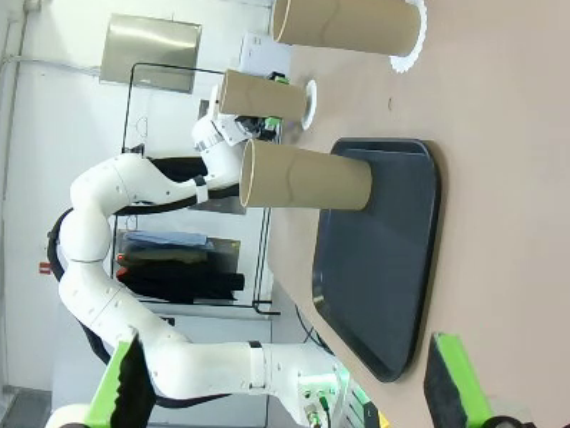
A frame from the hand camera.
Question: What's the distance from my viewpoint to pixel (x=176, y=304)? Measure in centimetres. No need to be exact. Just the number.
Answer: 428

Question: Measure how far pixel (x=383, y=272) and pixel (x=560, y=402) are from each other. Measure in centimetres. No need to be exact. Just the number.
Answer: 30

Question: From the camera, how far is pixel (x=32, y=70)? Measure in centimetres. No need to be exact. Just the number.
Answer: 382

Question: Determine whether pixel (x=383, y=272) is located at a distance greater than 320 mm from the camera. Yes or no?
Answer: Yes

